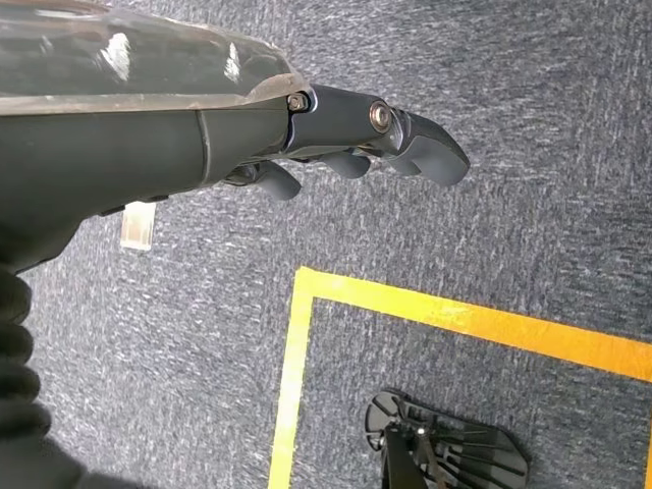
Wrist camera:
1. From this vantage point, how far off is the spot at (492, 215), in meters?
0.614 meters from the camera.
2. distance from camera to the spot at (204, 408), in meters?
About 0.891 meters from the camera.
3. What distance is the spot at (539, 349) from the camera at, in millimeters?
The spot at (539, 349) sits about 590 millimeters away.
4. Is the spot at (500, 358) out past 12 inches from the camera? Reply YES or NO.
YES.
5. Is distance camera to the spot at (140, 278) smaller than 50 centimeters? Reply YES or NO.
NO.
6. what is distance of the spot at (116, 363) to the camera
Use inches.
It's 39.7 inches away.
